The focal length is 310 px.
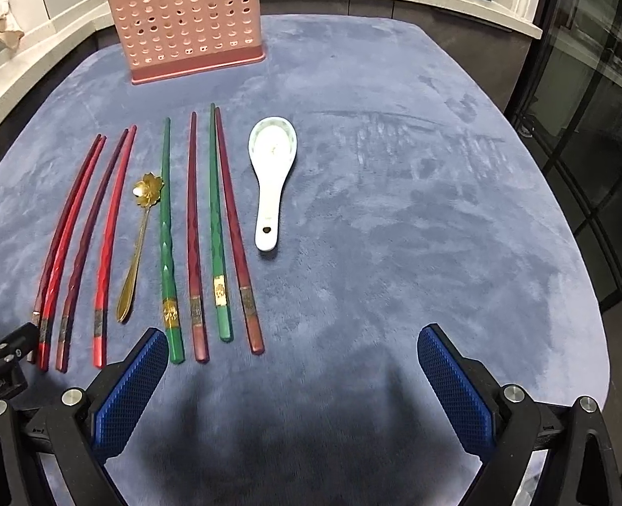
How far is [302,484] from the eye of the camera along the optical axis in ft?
0.412

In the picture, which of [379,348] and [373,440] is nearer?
[373,440]

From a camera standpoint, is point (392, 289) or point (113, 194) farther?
point (113, 194)

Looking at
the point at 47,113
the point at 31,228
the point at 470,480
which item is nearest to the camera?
the point at 470,480

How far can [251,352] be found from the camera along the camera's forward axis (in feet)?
0.535

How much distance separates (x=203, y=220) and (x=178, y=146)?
9.5 centimetres

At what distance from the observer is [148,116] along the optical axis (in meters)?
0.276

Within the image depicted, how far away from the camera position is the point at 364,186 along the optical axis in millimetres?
227

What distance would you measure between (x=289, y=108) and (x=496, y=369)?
0.280m

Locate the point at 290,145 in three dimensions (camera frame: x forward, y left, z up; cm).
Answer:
(22.7, 1.5, 8.2)

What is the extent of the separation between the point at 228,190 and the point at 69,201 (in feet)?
0.522

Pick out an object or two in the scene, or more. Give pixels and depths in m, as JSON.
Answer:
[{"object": "white ceramic soup spoon", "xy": [271, 179], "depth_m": 0.215}, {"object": "pink perforated utensil holder", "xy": [189, 27], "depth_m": 0.269}, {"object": "blue-grey mat", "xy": [392, 188], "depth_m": 0.225}, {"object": "gold flower-bowled spoon", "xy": [148, 191], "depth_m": 0.211}]

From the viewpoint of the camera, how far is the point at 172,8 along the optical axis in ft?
0.789

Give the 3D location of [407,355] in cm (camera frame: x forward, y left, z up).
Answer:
(16.4, -5.5, -5.9)

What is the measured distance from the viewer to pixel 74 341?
0.518 ft

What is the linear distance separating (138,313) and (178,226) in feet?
0.224

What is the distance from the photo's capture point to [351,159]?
0.794 feet

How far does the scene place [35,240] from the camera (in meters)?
0.194
